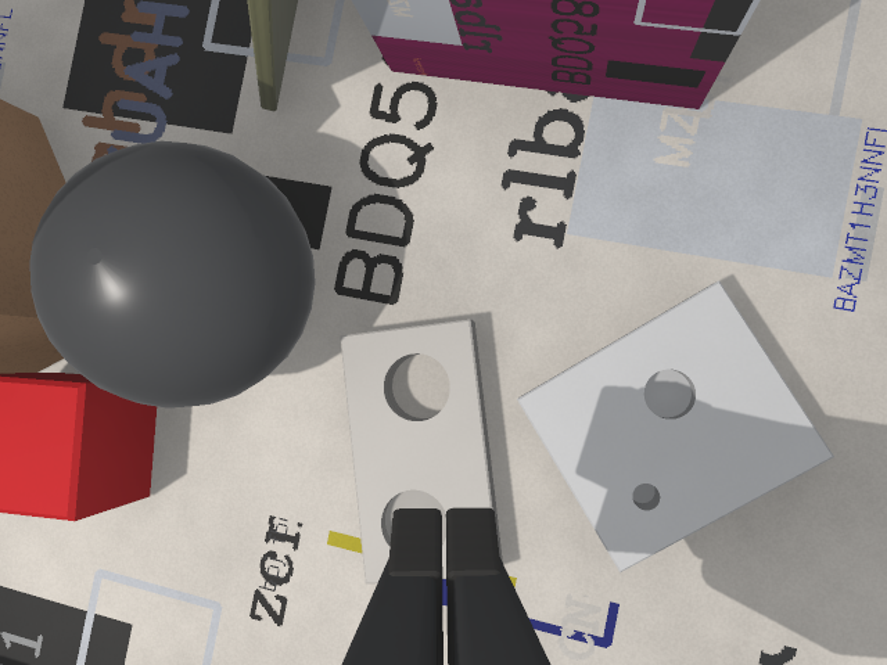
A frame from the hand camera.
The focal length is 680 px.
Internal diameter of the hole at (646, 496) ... 0.7 centimeters
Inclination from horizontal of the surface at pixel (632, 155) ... 0 degrees
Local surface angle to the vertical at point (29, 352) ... 0 degrees
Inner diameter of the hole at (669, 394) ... 1.3 centimeters
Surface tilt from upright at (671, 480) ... 90 degrees
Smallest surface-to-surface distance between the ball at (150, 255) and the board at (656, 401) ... 5.9 centimeters
